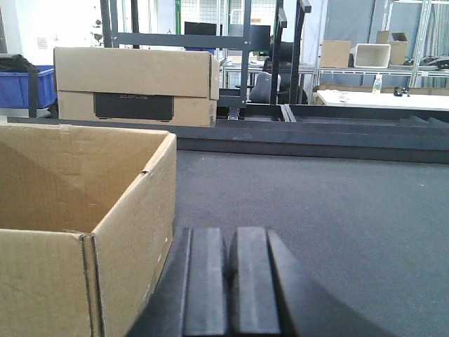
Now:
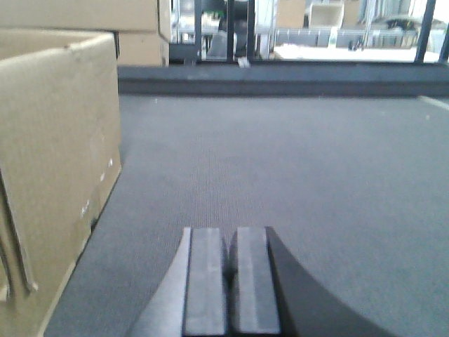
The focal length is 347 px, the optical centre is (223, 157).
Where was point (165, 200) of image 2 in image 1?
hidden
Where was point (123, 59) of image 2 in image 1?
[176, 120]
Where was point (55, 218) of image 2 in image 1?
[127, 313]
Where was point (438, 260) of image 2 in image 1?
out of view
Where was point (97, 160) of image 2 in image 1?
[157, 246]
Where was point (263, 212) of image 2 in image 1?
hidden
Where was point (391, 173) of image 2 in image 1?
[424, 262]
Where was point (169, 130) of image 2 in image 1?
[214, 196]
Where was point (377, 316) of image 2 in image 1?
out of view
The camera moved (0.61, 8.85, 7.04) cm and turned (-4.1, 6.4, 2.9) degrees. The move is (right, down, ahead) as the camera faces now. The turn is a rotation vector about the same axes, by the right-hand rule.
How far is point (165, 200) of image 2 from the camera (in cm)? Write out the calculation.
In image 1: hidden, so can't triangulate
Depth ~ 45.2 cm
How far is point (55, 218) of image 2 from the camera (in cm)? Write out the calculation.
In image 1: (127, 313)
Lens distortion: small
With the camera's turn undone = (127, 313) rotated by (4.1, -6.4, -2.9) degrees = (95, 295)
Parallax in y = 295 - 218 = 77 px
Pixels from centre = 295 - 157 = 138 px
Depth = (focal length * move down - pixels from centre * move ahead) / parallax = (347 * 8.85 - 138 * 7.04) / 77 = (3070.95 - 971.52) / 77 = 2099.43 / 77 = 27.3 cm
